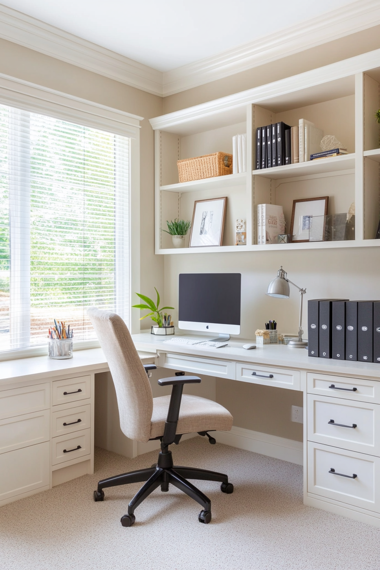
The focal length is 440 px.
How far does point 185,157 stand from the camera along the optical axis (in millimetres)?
3598

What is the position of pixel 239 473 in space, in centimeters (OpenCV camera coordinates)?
(30, 115, 271)

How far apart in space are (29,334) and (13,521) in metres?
1.07

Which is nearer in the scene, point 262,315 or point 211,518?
point 211,518

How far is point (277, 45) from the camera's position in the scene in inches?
112

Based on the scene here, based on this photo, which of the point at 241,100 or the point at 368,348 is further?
the point at 241,100

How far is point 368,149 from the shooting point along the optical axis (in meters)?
2.34

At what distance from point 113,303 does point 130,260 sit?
35 cm

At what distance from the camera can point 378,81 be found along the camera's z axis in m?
2.44

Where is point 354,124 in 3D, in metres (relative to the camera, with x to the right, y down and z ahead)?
(0.96, -0.93, 2.58)

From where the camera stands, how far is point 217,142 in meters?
3.33

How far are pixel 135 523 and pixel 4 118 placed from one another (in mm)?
2366

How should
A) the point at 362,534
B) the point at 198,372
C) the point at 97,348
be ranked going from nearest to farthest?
1. the point at 362,534
2. the point at 198,372
3. the point at 97,348

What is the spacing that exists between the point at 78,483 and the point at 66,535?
53 centimetres

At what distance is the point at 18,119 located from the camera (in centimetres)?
271

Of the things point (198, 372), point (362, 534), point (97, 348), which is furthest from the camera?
point (97, 348)

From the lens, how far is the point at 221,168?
304 cm

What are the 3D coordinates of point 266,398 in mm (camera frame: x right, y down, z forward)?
(523, 772, 3027)

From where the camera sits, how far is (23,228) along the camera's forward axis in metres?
2.75

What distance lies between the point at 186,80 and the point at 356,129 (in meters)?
1.58

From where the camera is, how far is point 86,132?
3.10 m

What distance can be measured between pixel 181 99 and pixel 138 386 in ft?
7.85
